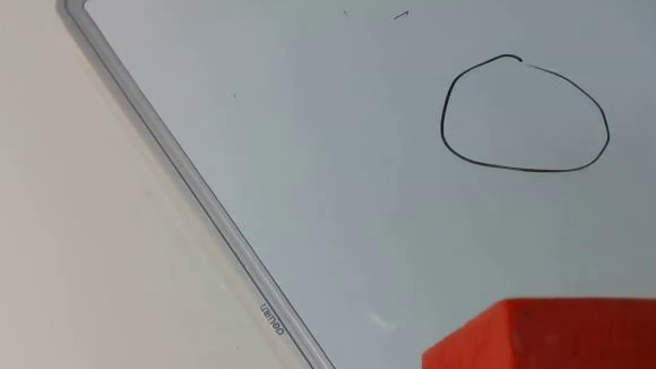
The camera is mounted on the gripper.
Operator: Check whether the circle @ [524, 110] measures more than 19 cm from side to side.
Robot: No
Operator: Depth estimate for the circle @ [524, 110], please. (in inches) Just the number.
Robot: 17.9
